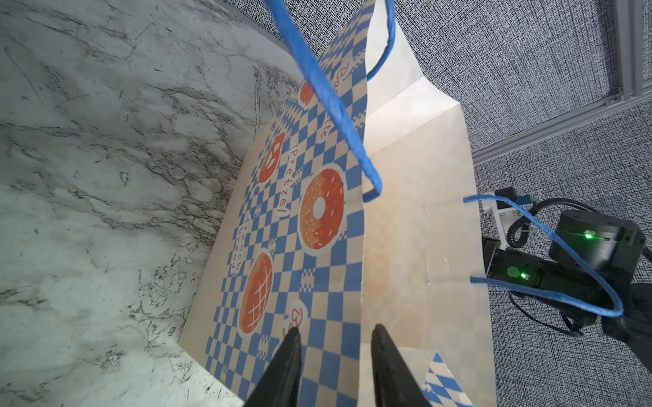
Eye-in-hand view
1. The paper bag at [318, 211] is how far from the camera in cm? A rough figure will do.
~13 cm
